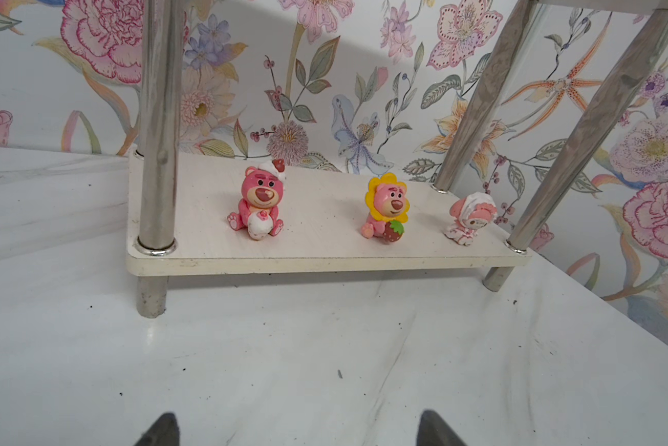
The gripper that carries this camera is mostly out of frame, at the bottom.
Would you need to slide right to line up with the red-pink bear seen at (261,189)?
No
